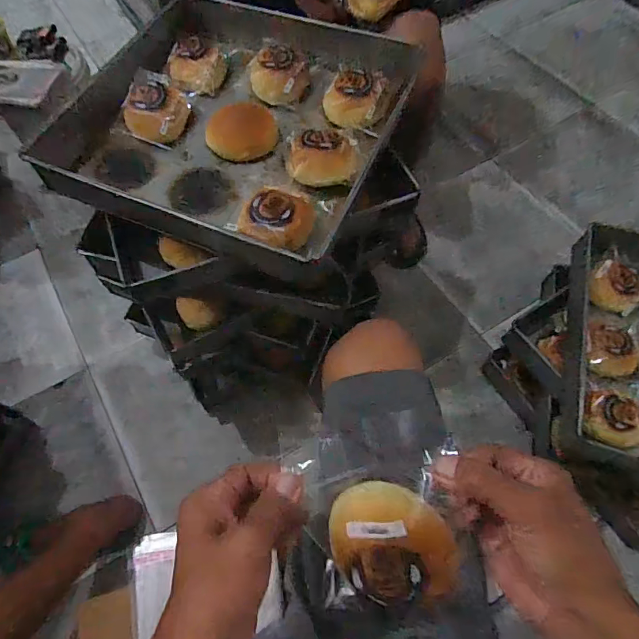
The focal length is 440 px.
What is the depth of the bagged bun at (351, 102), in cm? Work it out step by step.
Edges: (322, 98), (389, 98)
True size ≈ 9.7 cm
Size in the image = 389 - 322 = 67 px
Distance from the camera = focal length × true size / size in the image = 440 × 9.7 / 67 = 63.7 cm
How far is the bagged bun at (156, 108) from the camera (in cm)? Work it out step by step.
Edges: (125, 97), (188, 124)
True size ≈ 9.9 cm
Size in the image = √((188 - 125)² + (124 - 97)²) = 69 px
Distance from the camera = focal length × true size / size in the image = 440 × 9.9 / 69 = 63.1 cm
